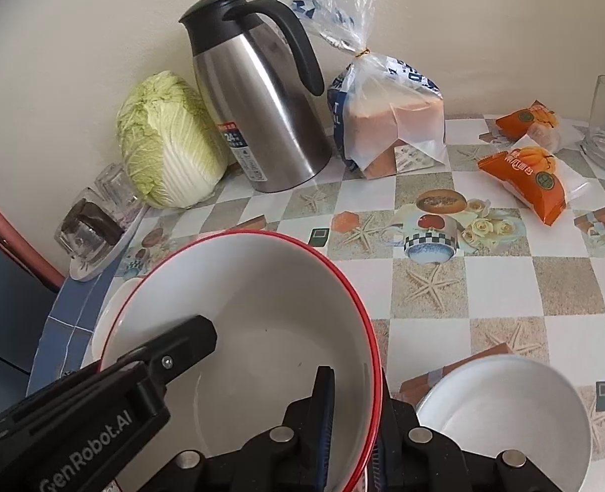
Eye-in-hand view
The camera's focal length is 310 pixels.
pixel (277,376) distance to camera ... 13.8 cm.
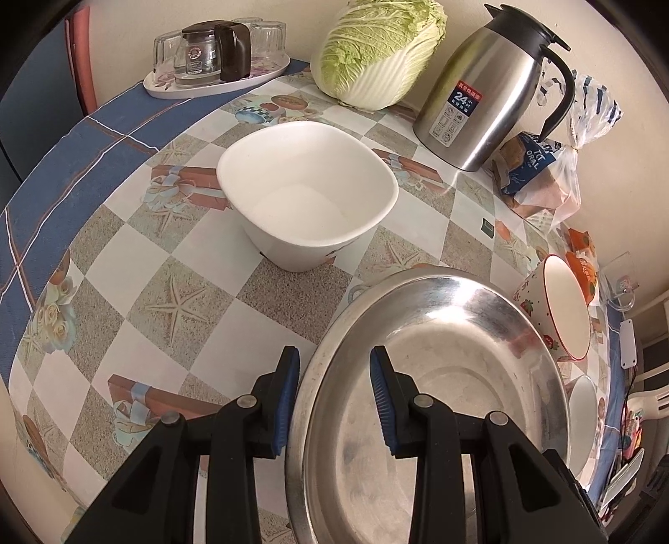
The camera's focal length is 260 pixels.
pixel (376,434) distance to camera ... 12.3 cm.
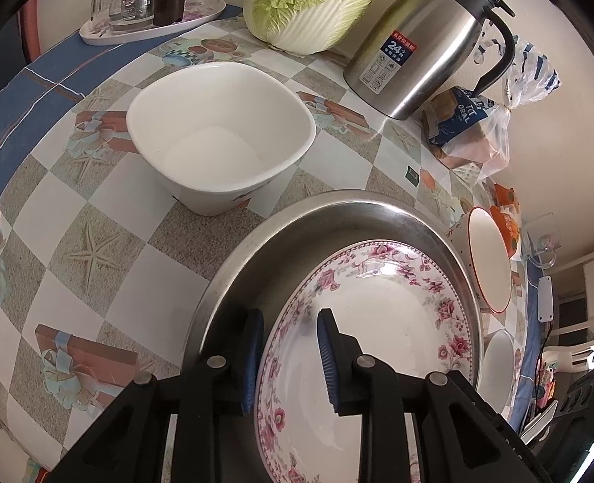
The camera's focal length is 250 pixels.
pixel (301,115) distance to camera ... 15.0 cm.
